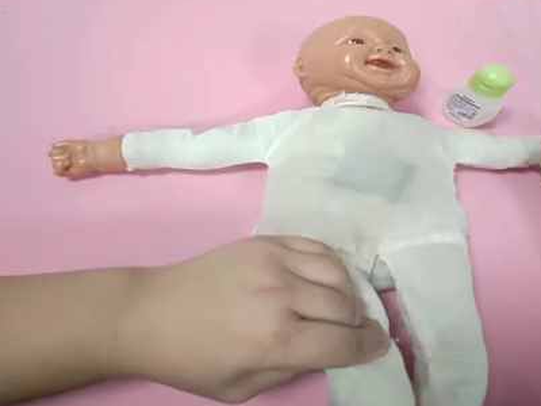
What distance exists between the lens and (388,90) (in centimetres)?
34.3

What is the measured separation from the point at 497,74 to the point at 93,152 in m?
0.38

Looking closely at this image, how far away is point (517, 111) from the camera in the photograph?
18.21 inches

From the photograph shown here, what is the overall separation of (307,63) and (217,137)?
12.1cm

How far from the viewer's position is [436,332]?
280mm

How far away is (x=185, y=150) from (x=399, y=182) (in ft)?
0.60

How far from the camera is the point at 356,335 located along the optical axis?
0.817 ft

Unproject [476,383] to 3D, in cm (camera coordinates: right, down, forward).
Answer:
(12.6, 14.2, 27.5)

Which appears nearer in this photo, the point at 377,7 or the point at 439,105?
the point at 439,105

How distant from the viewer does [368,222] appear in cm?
31.5

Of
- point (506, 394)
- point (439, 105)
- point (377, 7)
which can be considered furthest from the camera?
point (377, 7)

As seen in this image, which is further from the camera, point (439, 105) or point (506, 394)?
point (439, 105)

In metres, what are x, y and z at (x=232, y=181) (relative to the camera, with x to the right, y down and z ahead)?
(-0.031, -0.025, 0.377)

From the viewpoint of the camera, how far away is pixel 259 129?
14.81 inches

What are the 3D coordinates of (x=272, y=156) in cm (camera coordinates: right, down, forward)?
(0.1, -5.2, 36.9)

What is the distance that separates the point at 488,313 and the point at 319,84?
289 millimetres

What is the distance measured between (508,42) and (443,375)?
1.840 feet

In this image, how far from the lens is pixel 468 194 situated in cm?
39.8

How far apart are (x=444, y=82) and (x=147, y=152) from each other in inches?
14.00

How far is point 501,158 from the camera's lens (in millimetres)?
385

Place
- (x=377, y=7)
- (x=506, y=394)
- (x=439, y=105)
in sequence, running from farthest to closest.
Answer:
1. (x=377, y=7)
2. (x=439, y=105)
3. (x=506, y=394)

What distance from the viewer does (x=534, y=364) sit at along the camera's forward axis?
330mm
